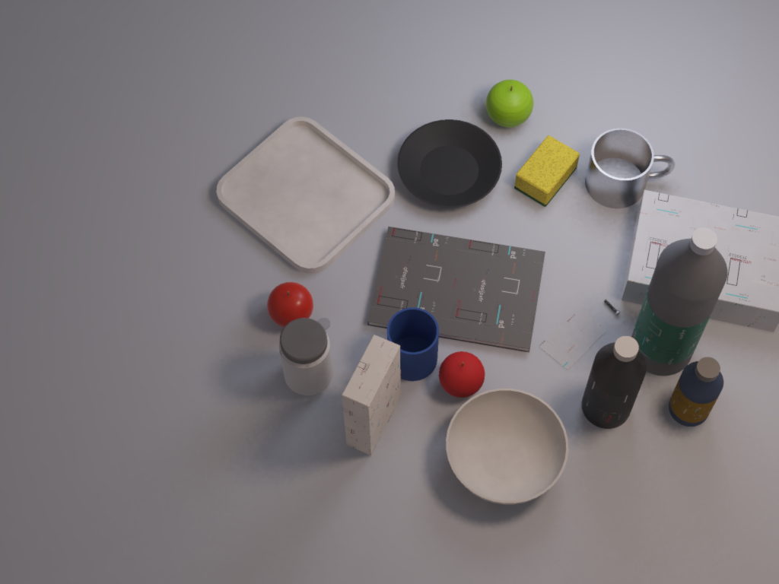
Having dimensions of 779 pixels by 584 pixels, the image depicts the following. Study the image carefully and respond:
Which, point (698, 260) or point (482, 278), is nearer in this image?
point (698, 260)

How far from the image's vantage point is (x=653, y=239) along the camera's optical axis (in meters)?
1.92

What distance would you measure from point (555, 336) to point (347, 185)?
1.283ft

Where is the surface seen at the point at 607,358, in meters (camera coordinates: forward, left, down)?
(1.729, -0.278, 0.085)

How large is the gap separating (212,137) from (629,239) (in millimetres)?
651

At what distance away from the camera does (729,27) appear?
85.44 inches

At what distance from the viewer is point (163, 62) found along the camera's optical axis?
7.046ft

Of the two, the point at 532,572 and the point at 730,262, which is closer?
the point at 532,572

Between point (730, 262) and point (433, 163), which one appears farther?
point (433, 163)

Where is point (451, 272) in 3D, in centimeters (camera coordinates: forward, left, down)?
(195.5, -8.9, -2.8)

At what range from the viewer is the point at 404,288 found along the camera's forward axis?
1944 millimetres

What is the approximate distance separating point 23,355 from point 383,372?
1.805ft

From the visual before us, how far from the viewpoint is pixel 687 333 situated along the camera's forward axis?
177.0cm

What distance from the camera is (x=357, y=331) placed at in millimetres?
1927

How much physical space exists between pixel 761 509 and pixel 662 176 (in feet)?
1.69

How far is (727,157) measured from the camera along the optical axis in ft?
6.75

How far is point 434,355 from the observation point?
6.084 feet
